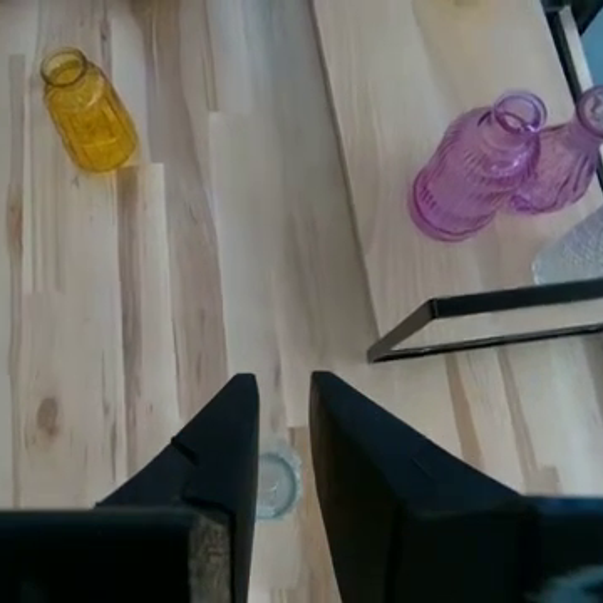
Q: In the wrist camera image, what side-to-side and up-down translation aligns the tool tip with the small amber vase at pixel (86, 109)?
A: 12.9 cm to the left, 4.7 cm up.
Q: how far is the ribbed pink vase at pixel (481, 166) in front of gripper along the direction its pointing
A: 25.6 cm.
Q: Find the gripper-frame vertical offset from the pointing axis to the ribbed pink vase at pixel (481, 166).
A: 1.5 cm up.
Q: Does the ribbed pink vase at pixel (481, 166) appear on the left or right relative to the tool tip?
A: Right.
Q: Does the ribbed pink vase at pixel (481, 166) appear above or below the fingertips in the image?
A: Above.
